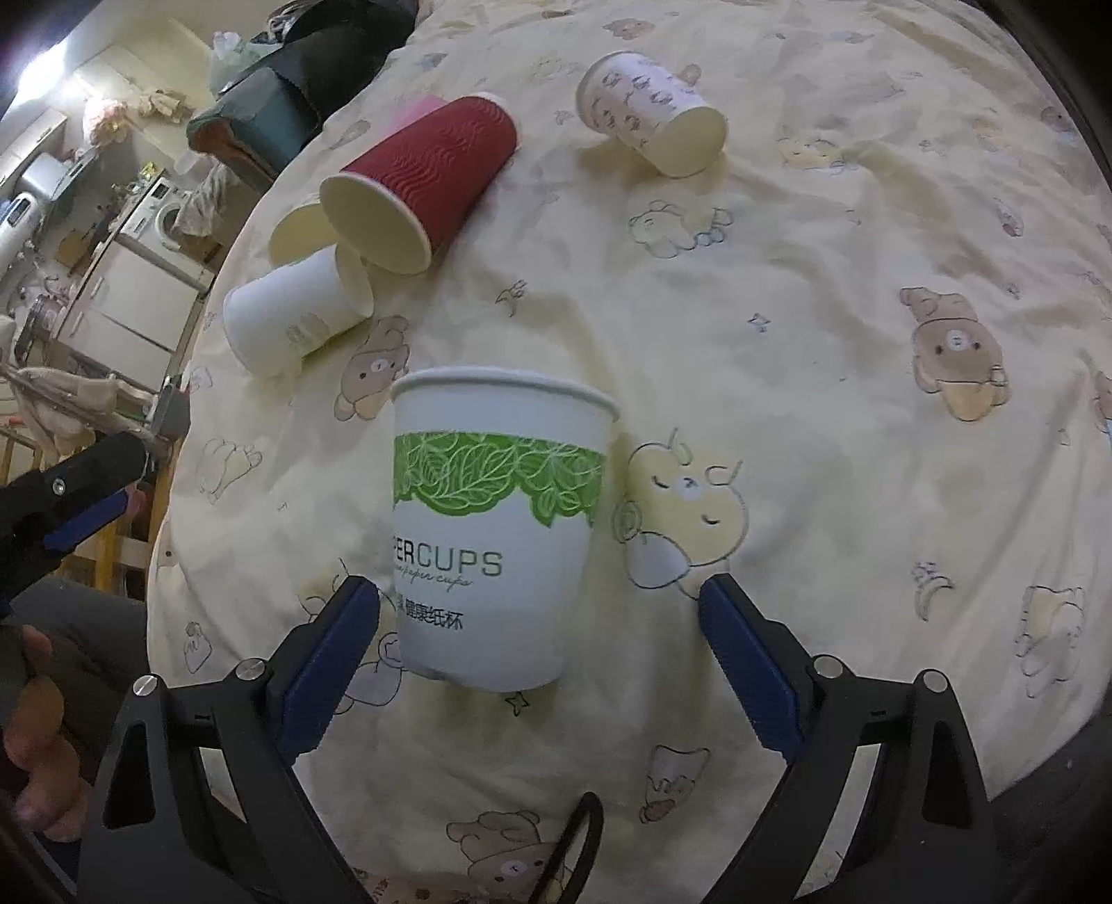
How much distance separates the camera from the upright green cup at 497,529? 10.1 cm
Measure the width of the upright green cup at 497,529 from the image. 5.5 cm
